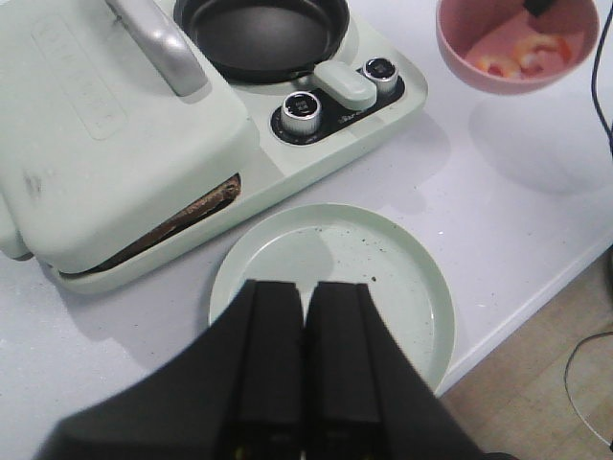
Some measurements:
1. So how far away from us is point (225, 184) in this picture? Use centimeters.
Roughly 34 cm.
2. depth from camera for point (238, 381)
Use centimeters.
Roughly 8 cm.
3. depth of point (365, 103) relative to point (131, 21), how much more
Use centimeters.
Roughly 6 cm.
